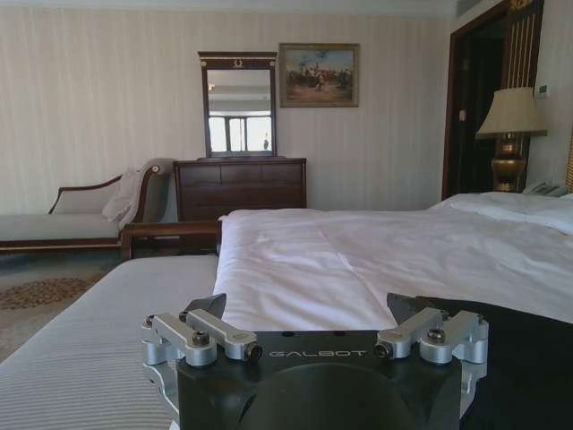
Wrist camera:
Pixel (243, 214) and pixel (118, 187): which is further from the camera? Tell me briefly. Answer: When pixel (243, 214) and pixel (118, 187) are compared by camera distance, the farther is pixel (118, 187).
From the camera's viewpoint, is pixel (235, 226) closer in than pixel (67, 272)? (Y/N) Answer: Y
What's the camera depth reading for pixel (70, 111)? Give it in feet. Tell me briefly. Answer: In camera coordinates, pixel (70, 111) has a depth of 11.0 feet.
